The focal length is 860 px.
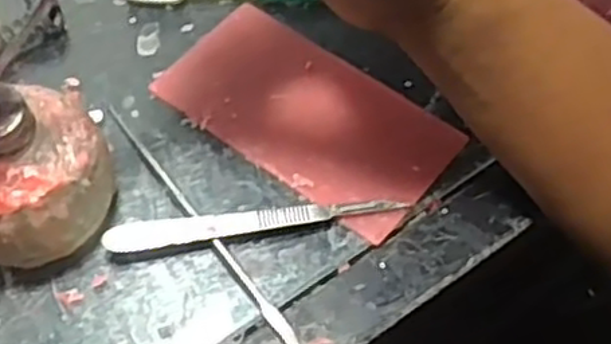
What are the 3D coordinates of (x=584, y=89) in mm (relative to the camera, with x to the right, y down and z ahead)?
(106, -31, 322)

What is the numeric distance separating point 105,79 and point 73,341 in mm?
141

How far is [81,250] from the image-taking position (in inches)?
15.16

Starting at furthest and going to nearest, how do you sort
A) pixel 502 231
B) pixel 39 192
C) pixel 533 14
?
pixel 502 231, pixel 39 192, pixel 533 14

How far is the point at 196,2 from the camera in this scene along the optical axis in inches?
18.38

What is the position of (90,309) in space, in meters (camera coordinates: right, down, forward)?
(-0.092, 0.059, 0.372)

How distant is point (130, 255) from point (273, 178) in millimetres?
74

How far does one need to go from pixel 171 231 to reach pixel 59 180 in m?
0.055

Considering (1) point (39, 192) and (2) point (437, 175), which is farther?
(2) point (437, 175)

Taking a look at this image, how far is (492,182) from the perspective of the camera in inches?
15.94

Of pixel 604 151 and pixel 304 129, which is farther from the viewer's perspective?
pixel 304 129

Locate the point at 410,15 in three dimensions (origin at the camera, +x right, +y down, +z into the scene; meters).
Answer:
(0.040, -0.060, 0.328)

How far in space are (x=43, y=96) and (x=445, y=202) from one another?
186 millimetres

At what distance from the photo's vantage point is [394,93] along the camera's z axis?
43.0 centimetres

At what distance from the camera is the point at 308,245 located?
388mm

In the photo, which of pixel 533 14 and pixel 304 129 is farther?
pixel 304 129

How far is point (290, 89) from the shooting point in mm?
432

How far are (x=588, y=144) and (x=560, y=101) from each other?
2.1cm

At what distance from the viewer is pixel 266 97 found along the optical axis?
0.429 metres

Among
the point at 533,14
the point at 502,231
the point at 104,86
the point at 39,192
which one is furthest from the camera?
the point at 104,86

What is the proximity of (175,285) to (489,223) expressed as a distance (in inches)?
5.69

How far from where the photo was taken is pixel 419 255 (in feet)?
1.265

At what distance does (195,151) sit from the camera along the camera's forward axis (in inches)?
16.30
